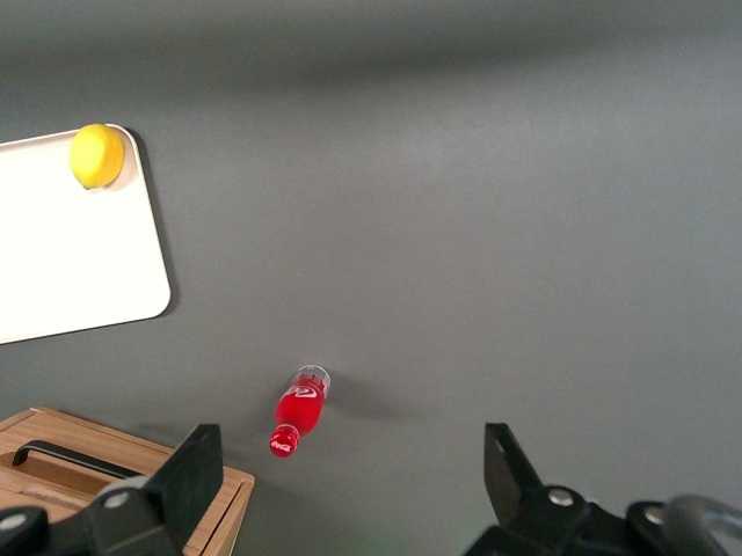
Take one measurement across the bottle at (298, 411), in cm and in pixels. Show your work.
True size ~ 5.0 cm
Opposite edges: (279, 405), (318, 418)
Size in the image = sqrt((318 - 279)**2 + (418 - 405)**2) = 41 px
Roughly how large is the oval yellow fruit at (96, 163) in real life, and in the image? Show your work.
True size ~ 8.0 cm
Opposite edges: (96, 124), (96, 187)
Size in the image = 187 - 124 = 63 px
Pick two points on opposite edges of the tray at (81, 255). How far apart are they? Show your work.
True size ~ 27.0 cm
Opposite edges: (53, 134), (87, 328)
Size in the image = sqrt((87 - 53)**2 + (328 - 134)**2) = 197 px
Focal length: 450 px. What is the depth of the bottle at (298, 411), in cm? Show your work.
Distance from the camera = focal length * true size / size in the image = 450 * 5.0 / 41 = 54.9 cm
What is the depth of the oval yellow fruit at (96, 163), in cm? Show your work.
Distance from the camera = focal length * true size / size in the image = 450 * 8.0 / 63 = 57.1 cm
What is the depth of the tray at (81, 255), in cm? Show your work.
Distance from the camera = focal length * true size / size in the image = 450 * 27.0 / 197 = 61.7 cm
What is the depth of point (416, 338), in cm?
63.3
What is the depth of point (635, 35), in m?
0.591
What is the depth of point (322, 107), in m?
0.599
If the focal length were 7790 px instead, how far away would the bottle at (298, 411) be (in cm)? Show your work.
Distance from the camera = focal length * true size / size in the image = 7790 * 5.0 / 41 = 950.0 cm
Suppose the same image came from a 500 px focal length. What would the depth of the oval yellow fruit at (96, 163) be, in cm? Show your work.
Distance from the camera = focal length * true size / size in the image = 500 * 8.0 / 63 = 63.5 cm
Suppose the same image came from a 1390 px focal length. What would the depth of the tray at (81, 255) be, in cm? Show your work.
Distance from the camera = focal length * true size / size in the image = 1390 * 27.0 / 197 = 190.5 cm
